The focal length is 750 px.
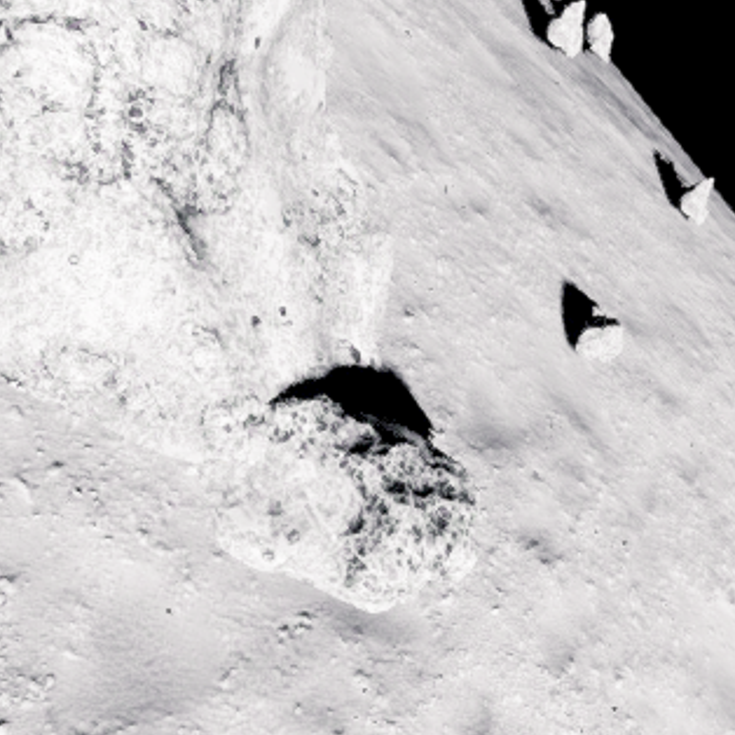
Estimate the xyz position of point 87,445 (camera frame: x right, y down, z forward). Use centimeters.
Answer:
(-173, 52, 471)

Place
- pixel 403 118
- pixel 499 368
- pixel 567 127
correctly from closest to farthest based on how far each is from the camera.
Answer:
pixel 499 368 < pixel 403 118 < pixel 567 127

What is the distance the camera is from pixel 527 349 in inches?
338

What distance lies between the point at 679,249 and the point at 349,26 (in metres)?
7.11

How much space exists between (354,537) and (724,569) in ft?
21.4

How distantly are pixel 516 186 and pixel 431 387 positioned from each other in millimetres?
4190

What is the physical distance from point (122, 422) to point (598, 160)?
10.1 metres

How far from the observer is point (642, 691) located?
710cm

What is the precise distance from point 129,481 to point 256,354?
1.20 metres

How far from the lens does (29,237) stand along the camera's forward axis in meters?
4.35

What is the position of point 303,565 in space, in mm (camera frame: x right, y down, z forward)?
(-437, 1391, 5062)

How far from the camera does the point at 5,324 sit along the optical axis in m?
4.55

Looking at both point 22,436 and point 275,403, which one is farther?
point 275,403

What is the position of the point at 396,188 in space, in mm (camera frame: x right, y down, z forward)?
(339, -1855, 8398)

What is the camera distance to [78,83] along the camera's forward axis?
13.4 feet

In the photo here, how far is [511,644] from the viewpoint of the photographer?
6229mm

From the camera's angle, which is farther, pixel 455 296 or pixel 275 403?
pixel 455 296

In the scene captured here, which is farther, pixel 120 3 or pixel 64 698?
pixel 120 3

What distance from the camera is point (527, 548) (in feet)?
22.9

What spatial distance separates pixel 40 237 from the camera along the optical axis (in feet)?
14.3

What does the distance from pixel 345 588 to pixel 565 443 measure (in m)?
3.91

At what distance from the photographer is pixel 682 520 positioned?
918cm

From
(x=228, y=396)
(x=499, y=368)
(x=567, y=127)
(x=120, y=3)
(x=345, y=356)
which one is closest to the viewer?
(x=120, y=3)
